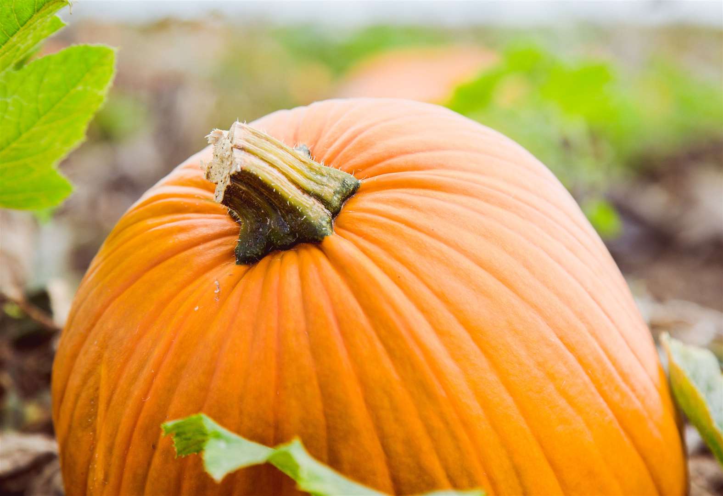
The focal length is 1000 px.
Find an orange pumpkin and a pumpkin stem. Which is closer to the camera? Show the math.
Orange pumpkin: at (416, 73), depth ~ 139.6 cm
Pumpkin stem: at (274, 191), depth ~ 55.6 cm
Compare the depths: 55.6 < 139.6
Closer to the camera: pumpkin stem
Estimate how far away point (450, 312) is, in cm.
54.7
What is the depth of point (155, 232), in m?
0.581
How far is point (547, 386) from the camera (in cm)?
55.0
